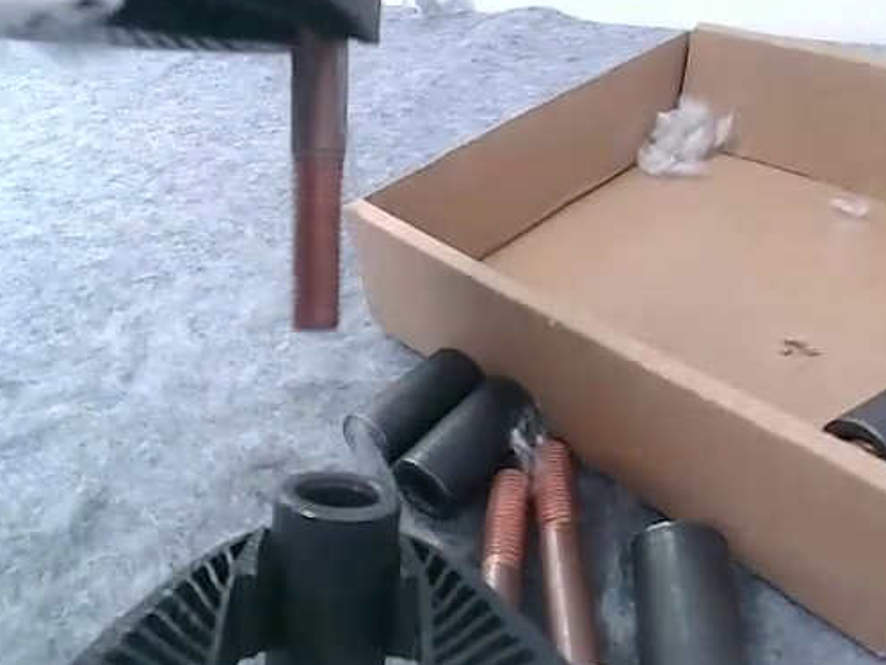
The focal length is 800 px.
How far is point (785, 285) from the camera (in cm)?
23.0
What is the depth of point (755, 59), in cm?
25.9
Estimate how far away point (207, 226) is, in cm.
31.2
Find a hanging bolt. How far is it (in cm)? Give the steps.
Pixel: (317, 196)
Edges: (314, 330), (320, 38)
Apparent size = √((320 − 314)² + (330 − 38)²) = 292 px
True size ≈ 4.6 cm
Depth = focal length × true size / apparent size = 800 × 4.6 / 292 = 12.6 cm
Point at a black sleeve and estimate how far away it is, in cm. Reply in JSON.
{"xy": [326, 630], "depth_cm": 10.9}
